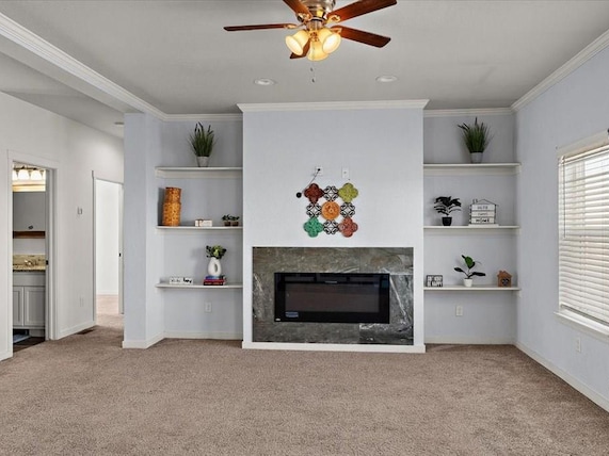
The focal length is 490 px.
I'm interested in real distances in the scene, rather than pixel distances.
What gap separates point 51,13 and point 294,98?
2.46m

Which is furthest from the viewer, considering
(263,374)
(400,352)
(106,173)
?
(106,173)

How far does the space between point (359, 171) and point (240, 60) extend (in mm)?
1842

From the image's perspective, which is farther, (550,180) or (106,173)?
(106,173)

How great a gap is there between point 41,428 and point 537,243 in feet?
14.3

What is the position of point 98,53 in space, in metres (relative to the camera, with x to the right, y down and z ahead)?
(-1.56, -1.32, 3.76)

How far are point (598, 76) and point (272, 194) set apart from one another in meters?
3.14

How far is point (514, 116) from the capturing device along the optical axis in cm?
537

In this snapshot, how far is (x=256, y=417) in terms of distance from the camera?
3349mm

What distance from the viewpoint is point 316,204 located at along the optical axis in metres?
5.25

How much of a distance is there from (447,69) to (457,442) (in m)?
2.88

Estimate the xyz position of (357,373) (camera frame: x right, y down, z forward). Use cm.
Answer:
(47, 128, 434)

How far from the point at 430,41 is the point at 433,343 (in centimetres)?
331

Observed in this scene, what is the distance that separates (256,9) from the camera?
9.97 feet

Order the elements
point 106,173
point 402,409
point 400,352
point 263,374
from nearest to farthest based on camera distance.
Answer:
point 402,409 < point 263,374 < point 400,352 < point 106,173

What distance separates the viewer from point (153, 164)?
5.57 metres

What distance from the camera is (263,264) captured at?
17.5 ft

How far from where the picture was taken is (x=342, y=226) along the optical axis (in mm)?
5208

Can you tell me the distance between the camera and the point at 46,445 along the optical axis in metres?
2.94

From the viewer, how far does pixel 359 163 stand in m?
5.22

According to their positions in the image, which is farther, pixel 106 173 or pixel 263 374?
pixel 106 173

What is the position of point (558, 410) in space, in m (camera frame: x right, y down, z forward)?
(1.77, 1.27, 3.39)

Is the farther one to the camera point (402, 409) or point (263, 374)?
point (263, 374)
